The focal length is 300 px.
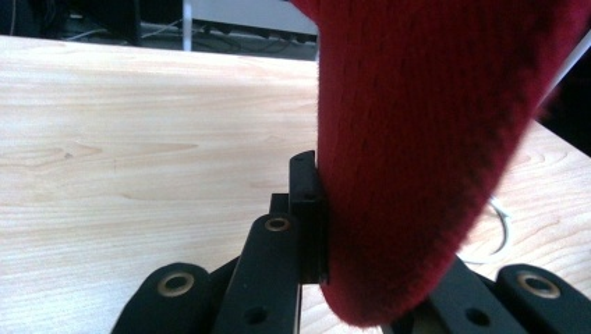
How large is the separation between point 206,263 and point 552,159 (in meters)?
0.476

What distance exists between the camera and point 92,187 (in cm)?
20.5

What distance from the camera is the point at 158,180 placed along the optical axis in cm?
22.2

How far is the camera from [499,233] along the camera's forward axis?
0.273m

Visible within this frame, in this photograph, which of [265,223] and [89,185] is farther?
[89,185]

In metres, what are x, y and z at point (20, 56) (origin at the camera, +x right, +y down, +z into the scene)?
(-0.270, -0.109, 0.295)

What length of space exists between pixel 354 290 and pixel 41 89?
0.321m

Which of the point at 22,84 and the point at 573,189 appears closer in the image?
the point at 22,84

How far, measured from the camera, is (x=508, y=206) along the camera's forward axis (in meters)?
0.306

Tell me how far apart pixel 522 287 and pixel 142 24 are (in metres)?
2.090

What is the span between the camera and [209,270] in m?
0.182

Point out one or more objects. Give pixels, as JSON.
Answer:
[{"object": "red cap", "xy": [417, 153]}]

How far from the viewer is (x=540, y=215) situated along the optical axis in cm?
30.9

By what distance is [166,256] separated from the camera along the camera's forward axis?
0.182 meters

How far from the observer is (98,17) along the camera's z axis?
1.443 metres

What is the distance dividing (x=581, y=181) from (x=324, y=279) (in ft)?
1.537

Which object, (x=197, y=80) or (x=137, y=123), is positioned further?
(x=197, y=80)

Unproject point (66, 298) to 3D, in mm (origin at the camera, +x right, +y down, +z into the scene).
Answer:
(-116, 67, 152)
